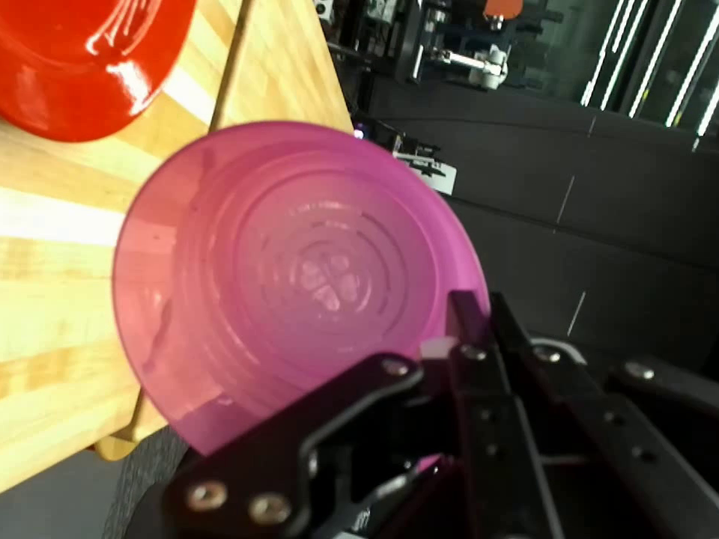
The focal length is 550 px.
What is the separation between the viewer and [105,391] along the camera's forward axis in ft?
1.559

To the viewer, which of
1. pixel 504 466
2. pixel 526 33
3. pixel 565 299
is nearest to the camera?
pixel 504 466

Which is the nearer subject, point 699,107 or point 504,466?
point 504,466

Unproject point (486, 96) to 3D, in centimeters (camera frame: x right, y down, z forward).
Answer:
(119.2, -162.1, 511.4)

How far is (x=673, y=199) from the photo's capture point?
16.344 ft

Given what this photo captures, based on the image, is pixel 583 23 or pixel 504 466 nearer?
pixel 504 466

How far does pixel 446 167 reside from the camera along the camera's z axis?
537.0 centimetres

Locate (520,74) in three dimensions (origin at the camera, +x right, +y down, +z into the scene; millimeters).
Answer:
(1517, -1834, 5108)

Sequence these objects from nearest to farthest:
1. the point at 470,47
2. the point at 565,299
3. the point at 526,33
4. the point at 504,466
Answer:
the point at 504,466, the point at 470,47, the point at 526,33, the point at 565,299

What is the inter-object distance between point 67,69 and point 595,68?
5434 millimetres

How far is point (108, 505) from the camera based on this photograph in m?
2.210

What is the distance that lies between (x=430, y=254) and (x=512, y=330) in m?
0.049

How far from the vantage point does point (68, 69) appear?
31.8 cm

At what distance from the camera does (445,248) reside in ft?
0.587

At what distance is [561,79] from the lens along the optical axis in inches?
197.75

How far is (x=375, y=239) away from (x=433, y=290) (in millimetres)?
26

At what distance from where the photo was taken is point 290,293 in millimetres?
185

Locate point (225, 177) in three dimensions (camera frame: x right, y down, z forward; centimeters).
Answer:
(-4.3, -2.9, 17.7)

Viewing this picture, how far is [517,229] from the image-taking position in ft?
17.470

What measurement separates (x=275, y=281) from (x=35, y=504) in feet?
6.486

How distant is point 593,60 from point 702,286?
235.5cm

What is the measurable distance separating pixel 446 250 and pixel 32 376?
32.0 cm
